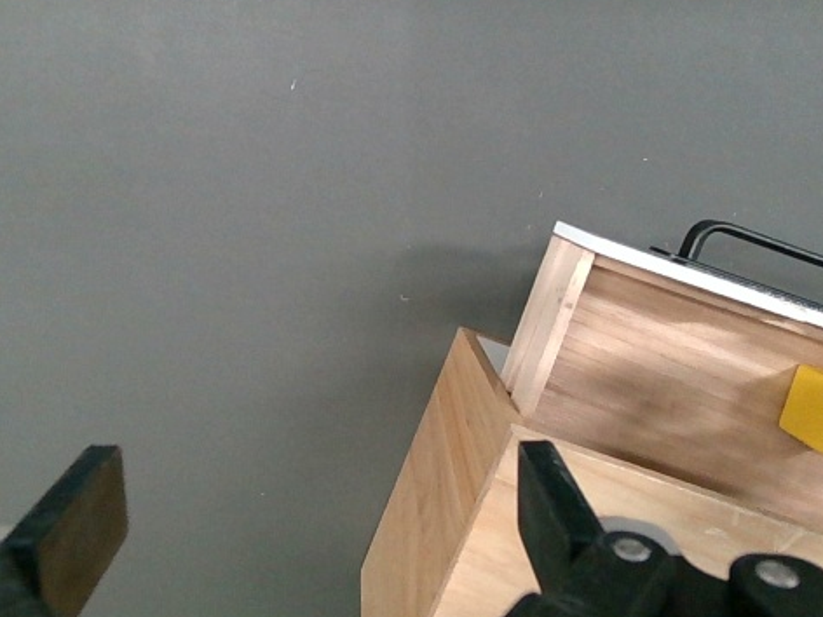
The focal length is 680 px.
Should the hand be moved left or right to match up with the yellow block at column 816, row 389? right
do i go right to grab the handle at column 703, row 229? yes
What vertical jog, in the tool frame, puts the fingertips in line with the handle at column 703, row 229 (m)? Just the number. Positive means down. -0.037
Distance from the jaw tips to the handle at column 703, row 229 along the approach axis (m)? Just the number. 0.311
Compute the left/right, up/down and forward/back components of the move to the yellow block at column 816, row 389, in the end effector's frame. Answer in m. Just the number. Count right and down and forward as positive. [0.324, 0.074, 0.298]
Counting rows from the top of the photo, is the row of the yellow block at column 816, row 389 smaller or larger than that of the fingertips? smaller
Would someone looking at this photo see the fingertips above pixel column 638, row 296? no
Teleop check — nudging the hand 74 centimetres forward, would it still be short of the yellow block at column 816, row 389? no
